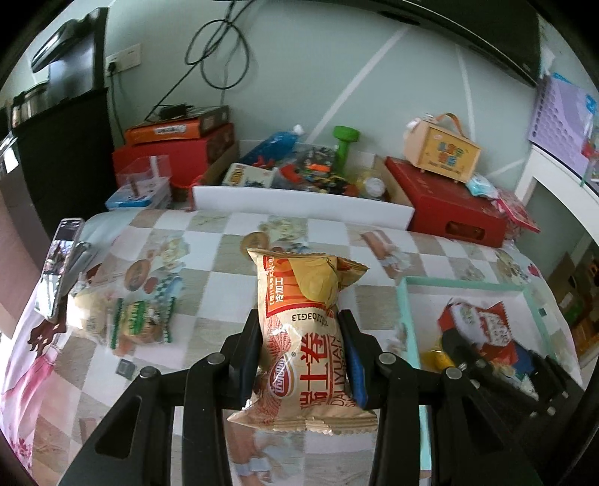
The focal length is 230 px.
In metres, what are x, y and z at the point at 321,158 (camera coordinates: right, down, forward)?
(0.060, -0.256, 0.557)

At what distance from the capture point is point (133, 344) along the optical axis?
0.637ft

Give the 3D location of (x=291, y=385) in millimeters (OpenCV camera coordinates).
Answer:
(-3, 48, 77)

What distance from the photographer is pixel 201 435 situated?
42 mm

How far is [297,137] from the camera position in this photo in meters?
0.534

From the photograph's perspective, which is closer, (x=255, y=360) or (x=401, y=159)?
(x=255, y=360)

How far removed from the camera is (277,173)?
521mm

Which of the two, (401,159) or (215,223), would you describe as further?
(401,159)

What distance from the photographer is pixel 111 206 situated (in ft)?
1.283

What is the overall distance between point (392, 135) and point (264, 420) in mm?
709

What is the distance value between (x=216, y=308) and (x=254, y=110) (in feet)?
1.837

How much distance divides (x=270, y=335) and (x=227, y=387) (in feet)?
0.100

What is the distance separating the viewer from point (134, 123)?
0.526 metres

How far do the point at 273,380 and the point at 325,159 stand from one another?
57.4 cm

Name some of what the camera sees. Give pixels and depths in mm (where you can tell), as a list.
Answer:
- white board (303, 203): 387 mm
- desk (221, 257): 296 mm
- small orange case (442, 151): 485 mm
- red box (449, 215): 439 mm
- green dumbbell (344, 144): 555 mm
- phone (60, 265)

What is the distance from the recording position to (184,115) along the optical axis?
43.3 cm

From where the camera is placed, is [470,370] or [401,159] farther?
[401,159]

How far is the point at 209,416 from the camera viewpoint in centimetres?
5.0
